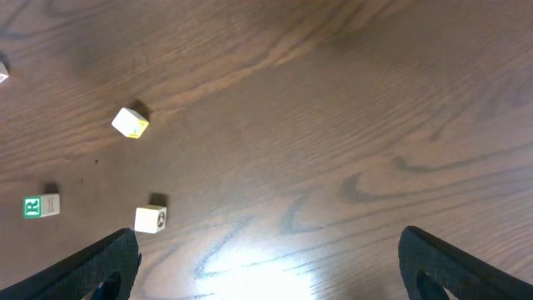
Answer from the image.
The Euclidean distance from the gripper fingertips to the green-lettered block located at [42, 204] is 43.3cm.
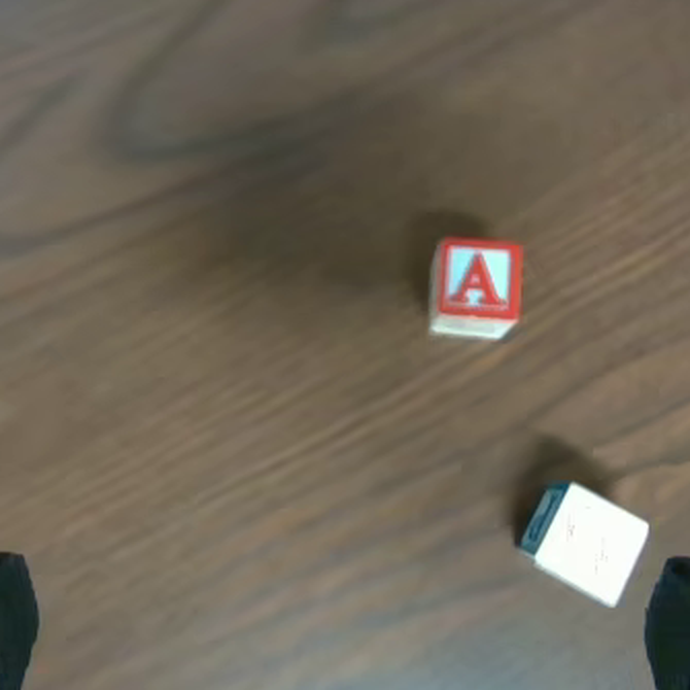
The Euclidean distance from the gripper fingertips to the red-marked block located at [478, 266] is 17.3cm.
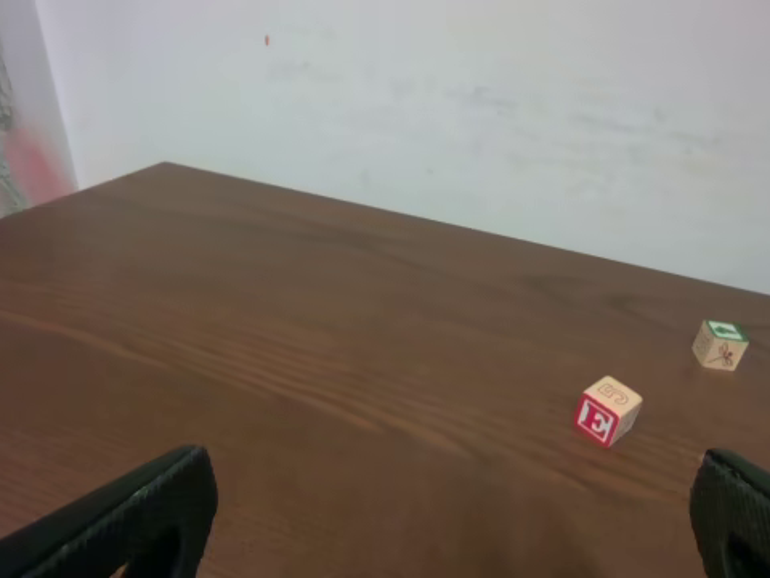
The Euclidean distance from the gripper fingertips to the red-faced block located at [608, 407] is 26.7cm.
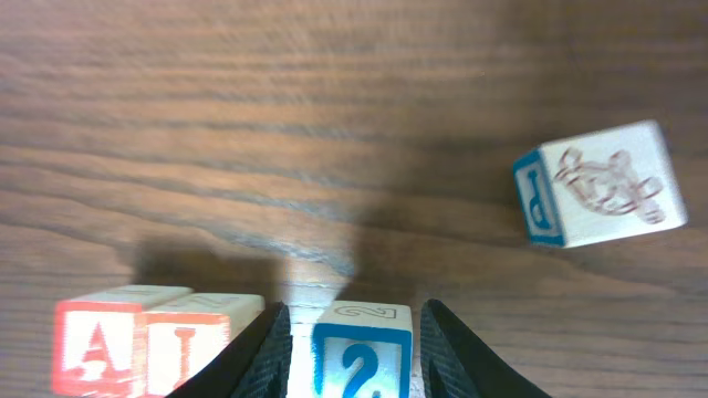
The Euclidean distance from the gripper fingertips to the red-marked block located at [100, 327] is 8.4cm.
